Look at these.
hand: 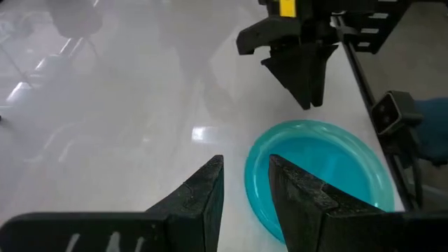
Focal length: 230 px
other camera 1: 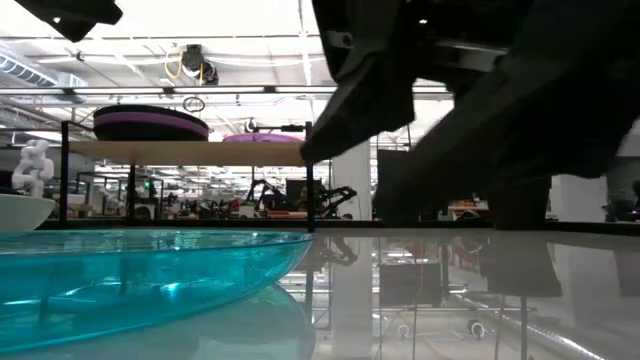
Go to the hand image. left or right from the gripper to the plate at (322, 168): right
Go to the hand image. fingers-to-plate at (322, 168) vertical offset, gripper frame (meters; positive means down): 0.083
